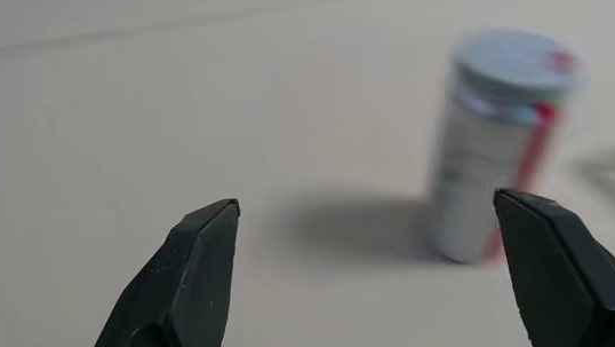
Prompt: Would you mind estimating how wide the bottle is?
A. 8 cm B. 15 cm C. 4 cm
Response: C

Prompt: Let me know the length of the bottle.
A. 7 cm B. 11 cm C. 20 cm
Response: B

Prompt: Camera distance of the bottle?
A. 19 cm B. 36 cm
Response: A

